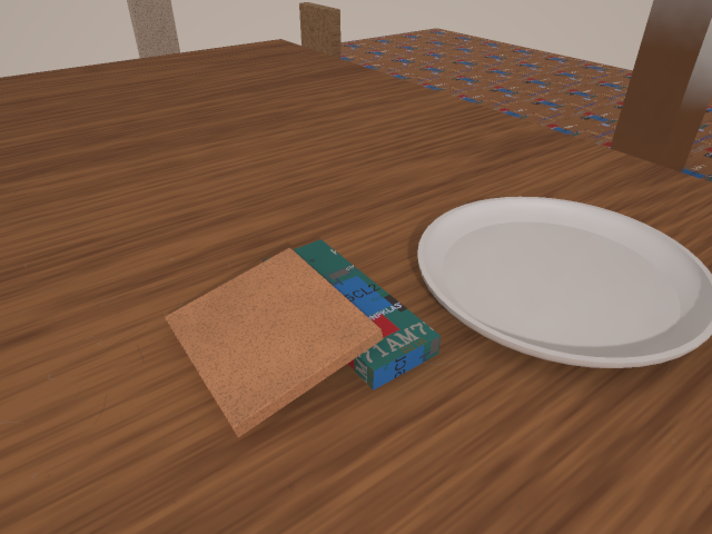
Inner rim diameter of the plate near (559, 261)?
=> 18.5 cm
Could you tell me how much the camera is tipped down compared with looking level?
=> 35°
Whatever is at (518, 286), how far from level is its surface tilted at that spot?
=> 0°
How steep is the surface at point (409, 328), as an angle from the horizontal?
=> 0°
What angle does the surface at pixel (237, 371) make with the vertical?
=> 79°
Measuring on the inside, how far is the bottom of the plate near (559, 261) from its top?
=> 1.4 cm
